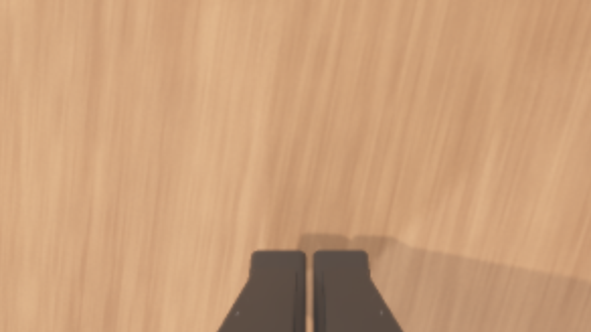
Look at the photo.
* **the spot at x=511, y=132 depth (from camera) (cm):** 12.1
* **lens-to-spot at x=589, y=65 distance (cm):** 11.7
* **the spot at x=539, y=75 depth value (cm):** 11.9
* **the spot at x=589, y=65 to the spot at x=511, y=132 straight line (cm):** 1.6
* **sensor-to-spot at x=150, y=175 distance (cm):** 13.7
